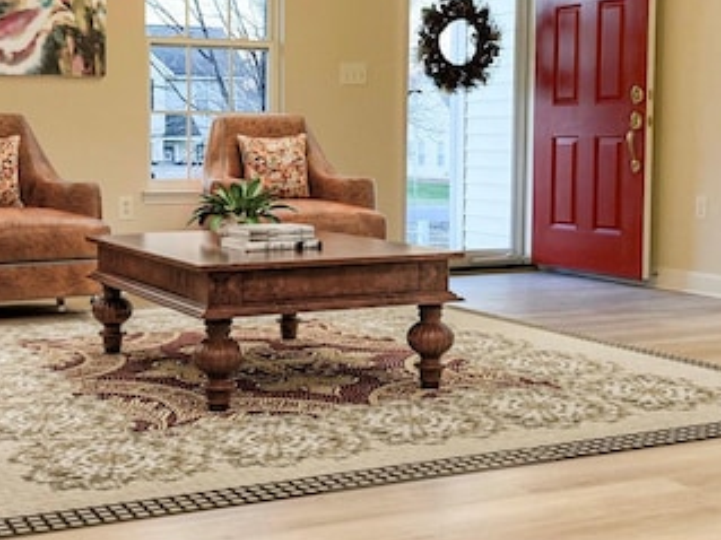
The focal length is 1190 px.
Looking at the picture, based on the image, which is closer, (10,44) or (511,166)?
(10,44)

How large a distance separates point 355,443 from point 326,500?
0.48 m

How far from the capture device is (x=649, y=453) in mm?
3166

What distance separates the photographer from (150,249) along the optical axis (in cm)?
384

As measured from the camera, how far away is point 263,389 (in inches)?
149

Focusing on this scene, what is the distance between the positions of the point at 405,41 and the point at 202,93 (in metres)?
1.26

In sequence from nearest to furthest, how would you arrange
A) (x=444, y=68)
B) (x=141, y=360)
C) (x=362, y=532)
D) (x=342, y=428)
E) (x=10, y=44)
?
(x=362, y=532)
(x=342, y=428)
(x=141, y=360)
(x=10, y=44)
(x=444, y=68)

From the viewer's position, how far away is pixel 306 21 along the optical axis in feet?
22.1

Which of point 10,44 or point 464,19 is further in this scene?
point 464,19

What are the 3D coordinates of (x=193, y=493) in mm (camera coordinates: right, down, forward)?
(-381, 508, 2715)

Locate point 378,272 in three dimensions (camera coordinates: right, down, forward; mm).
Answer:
(54, 6, 3689)

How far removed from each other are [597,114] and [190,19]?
7.76 ft

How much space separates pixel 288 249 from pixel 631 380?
4.03ft

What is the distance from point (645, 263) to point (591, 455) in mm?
3643

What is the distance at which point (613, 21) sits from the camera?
6.70 metres

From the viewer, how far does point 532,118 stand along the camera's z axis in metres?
7.58

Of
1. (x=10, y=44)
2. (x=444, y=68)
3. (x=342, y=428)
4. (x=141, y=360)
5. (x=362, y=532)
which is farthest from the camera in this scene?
(x=444, y=68)

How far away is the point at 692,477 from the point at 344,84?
4.31 m

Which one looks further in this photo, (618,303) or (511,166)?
(511,166)

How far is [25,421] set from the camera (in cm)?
333

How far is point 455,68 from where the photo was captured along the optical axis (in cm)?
733

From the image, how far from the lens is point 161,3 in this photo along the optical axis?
6476 millimetres

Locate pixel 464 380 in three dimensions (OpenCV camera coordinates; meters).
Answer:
(0.34, 0.36, 3.99)
